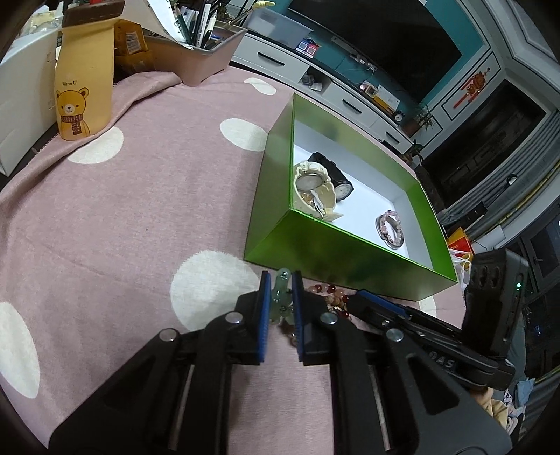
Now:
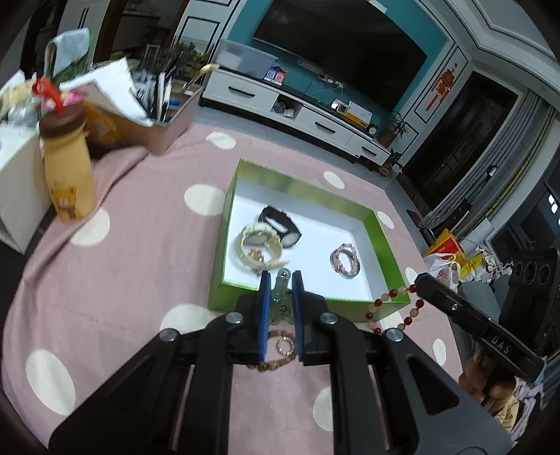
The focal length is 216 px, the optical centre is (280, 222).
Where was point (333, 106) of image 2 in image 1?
[362, 87]
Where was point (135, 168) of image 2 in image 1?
[163, 92]
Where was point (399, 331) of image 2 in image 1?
on the gripper
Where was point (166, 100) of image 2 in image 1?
[210, 30]
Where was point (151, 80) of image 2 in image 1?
[192, 12]
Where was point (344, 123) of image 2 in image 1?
[372, 105]
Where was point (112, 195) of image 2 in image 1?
[131, 114]
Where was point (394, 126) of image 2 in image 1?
[420, 117]
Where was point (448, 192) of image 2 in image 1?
[464, 193]
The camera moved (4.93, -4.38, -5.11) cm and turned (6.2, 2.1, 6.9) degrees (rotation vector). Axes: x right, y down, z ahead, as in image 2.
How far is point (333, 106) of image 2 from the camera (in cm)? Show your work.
In image 1: (362, 87)
Lens distortion: too large to triangulate
Estimated depth ≈ 194.9 cm
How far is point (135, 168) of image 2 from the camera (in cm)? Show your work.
In image 1: (163, 92)
Lens distortion: too large to triangulate
Estimated depth ≈ 29.2 cm
